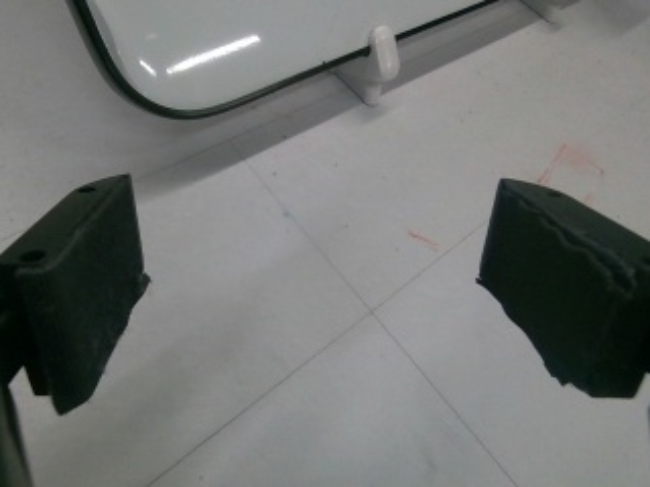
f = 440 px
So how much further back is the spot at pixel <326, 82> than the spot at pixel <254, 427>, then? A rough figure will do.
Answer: About 9 cm
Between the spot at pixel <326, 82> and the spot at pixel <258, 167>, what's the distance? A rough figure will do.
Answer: About 7 cm
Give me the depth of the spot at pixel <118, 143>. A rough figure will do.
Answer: About 17 cm
